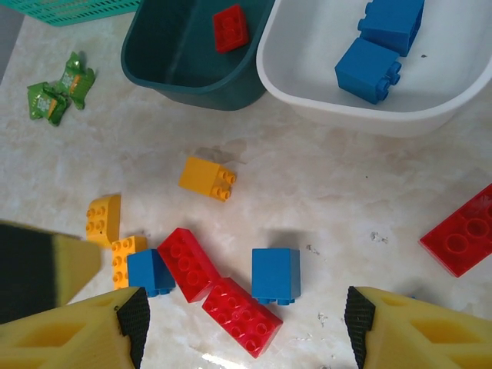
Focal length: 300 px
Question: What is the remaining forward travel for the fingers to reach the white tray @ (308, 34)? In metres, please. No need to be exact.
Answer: Roughly 0.26 metres

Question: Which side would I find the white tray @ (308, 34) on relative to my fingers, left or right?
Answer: Right

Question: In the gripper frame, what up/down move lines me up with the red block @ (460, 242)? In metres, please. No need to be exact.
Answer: 0.05 metres down

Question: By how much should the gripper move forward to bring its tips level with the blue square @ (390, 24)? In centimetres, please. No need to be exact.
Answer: Roughly 20 centimetres

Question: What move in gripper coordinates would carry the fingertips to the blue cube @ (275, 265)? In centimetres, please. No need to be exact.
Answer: 2 centimetres right, 8 centimetres down, 12 centimetres forward

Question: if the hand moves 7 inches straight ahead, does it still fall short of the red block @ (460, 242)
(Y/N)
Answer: N

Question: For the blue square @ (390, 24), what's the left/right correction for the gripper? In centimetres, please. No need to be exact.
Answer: 12 centimetres right

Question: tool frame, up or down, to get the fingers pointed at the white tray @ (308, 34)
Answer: Up

